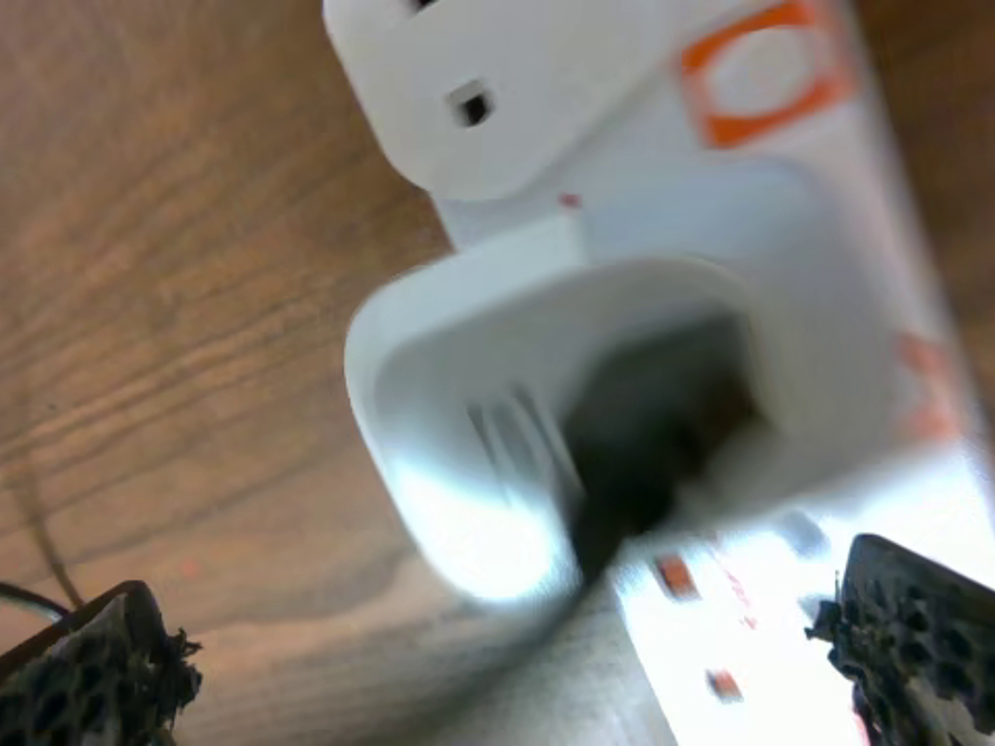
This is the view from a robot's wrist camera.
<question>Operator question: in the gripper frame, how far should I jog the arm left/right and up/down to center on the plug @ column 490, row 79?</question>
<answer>right 0.002 meters, then up 0.069 meters</answer>
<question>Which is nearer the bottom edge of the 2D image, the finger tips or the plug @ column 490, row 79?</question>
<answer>the finger tips</answer>
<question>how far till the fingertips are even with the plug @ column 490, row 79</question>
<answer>0.040 meters</answer>
